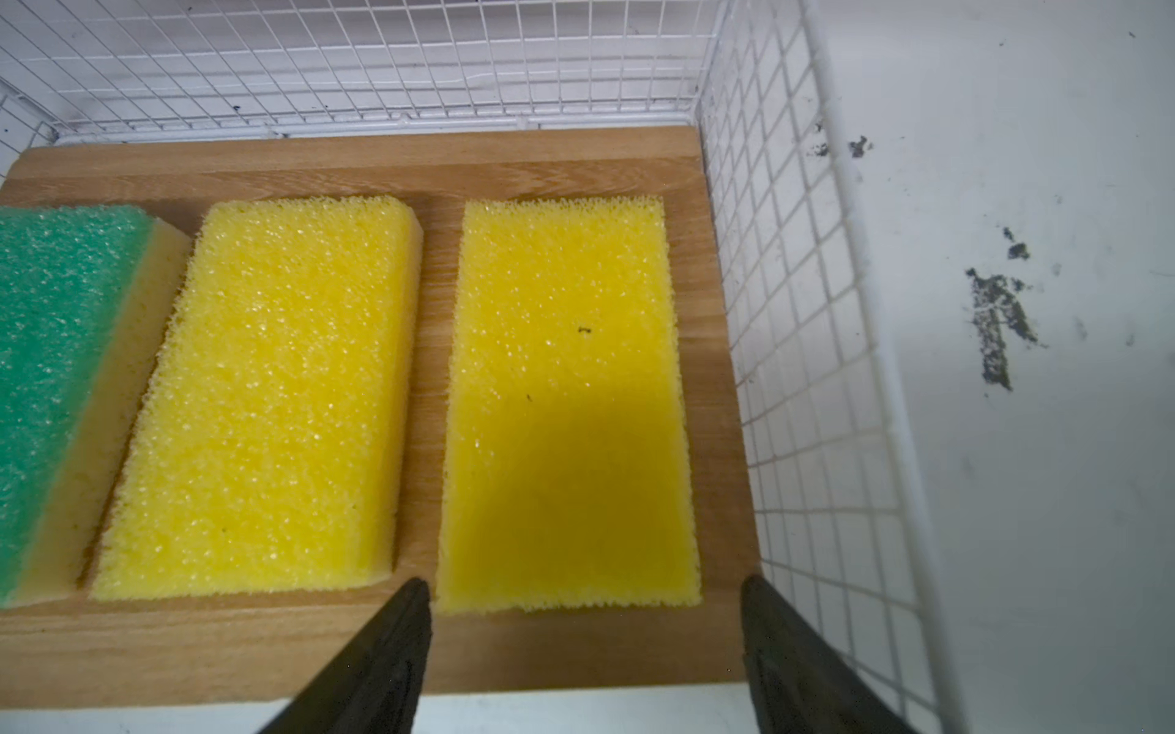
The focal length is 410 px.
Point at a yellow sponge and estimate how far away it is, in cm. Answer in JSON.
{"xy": [254, 500], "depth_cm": 11.3}
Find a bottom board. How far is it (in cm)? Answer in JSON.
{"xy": [246, 646], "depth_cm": 12.0}
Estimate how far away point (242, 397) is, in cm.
12.2
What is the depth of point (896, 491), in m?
0.070
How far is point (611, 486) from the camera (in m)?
0.113
